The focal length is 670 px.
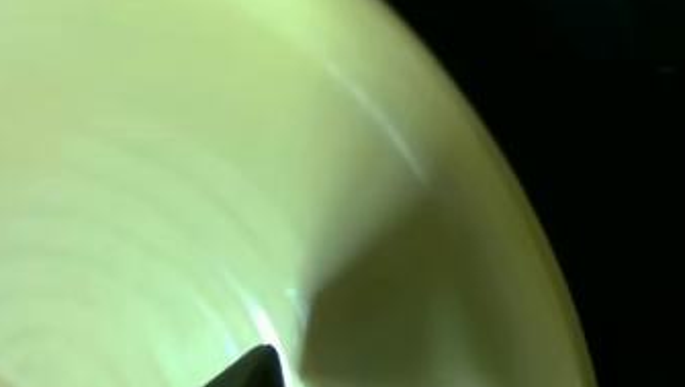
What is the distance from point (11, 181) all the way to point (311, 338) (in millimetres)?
63

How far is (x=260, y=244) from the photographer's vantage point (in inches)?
4.38

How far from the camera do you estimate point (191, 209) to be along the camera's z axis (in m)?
0.12

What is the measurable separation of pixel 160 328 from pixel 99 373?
0.02 m

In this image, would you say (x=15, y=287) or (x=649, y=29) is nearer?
(x=649, y=29)

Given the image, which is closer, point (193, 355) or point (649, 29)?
point (649, 29)

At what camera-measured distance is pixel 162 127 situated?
11.5 cm

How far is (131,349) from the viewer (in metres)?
0.12

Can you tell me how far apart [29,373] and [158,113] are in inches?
2.21

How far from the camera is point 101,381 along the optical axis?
5.03 inches

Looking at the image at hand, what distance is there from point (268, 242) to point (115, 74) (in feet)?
0.12

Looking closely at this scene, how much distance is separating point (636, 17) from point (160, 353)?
0.10m

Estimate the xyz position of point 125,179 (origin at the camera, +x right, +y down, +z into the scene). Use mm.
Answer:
(-36, -3, 120)

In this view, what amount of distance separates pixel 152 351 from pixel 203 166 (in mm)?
35

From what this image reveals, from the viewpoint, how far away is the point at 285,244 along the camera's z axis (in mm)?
109

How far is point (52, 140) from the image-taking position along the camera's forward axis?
124 mm

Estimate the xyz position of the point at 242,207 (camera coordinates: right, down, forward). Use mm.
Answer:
(-16, 2, 112)

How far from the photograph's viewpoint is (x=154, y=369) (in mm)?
123

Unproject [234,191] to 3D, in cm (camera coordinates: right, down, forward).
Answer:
(-1.7, 0.0, 11.2)

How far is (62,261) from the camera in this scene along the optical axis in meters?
0.13
